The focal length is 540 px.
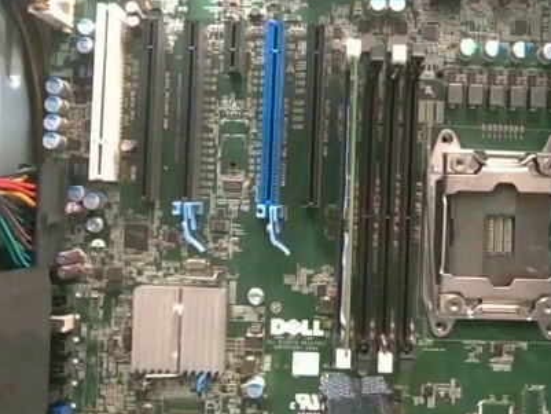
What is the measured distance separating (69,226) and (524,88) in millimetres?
243

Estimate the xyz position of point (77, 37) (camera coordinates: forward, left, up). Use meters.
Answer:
(0.286, 0.102, 0.087)

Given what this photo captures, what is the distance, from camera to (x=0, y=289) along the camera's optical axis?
22.5cm

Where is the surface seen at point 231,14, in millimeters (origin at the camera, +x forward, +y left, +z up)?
(280, 22, 99)

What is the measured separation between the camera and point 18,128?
0.279 m

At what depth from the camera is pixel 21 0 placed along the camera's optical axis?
0.241 meters

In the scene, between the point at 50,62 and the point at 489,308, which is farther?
the point at 50,62

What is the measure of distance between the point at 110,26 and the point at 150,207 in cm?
9.1

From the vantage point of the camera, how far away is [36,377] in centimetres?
25.4

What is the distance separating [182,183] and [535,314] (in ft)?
0.619

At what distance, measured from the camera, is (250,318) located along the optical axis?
0.280 m

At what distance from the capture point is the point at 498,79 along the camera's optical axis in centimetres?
26.6

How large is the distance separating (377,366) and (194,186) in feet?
0.418

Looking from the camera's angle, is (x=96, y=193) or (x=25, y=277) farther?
(x=96, y=193)

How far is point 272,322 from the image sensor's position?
0.913 feet

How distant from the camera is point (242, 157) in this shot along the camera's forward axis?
280 mm

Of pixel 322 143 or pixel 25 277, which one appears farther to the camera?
pixel 322 143
